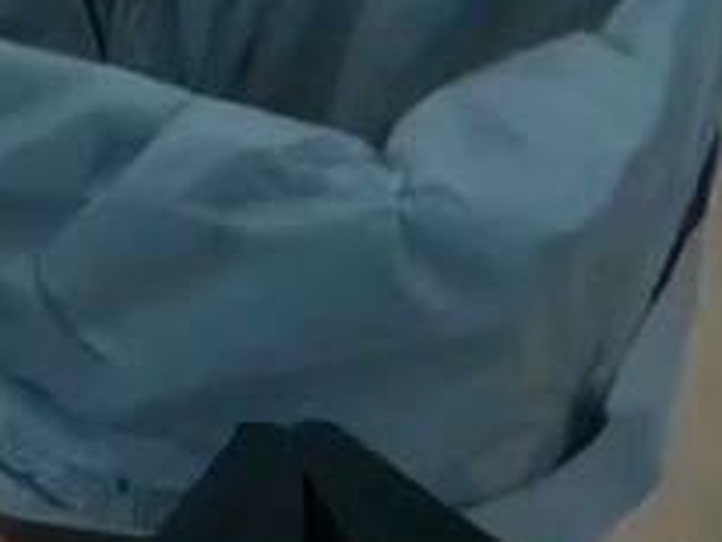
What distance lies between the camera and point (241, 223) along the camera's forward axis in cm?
19.2

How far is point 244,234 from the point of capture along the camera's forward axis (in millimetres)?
193

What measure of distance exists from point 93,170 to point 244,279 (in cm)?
3.5

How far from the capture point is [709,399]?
491 mm

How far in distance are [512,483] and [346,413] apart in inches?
1.72

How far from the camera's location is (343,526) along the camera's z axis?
0.084m

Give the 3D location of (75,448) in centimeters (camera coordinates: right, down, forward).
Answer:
(-6.7, 4.1, 25.8)

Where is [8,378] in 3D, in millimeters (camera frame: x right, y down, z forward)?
(-81, 25, 253)

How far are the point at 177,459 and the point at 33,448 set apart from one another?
3.7 cm

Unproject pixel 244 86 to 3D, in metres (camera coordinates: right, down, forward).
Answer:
(-0.040, -0.062, 0.380)

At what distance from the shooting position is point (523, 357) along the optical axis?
0.213m

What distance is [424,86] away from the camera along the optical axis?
0.358 meters

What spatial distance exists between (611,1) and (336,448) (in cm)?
24.7

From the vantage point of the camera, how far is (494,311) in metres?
0.201

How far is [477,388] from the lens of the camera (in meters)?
0.219

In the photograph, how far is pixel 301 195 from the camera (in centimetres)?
19.3
